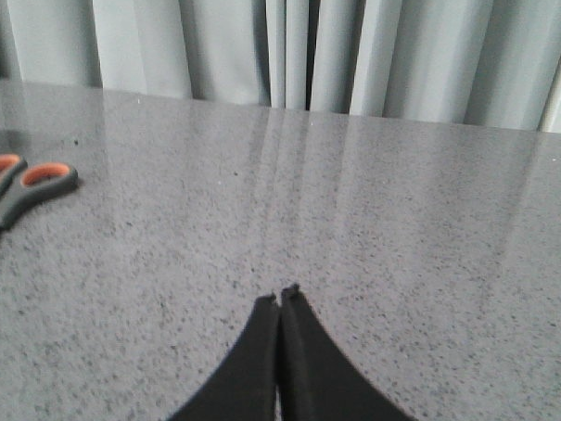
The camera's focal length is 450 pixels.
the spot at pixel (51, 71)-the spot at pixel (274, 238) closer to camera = The spot at pixel (274, 238).
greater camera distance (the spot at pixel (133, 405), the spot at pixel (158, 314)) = The spot at pixel (158, 314).
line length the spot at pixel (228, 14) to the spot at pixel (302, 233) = 17 inches.
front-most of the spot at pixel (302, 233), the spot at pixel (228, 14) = The spot at pixel (302, 233).
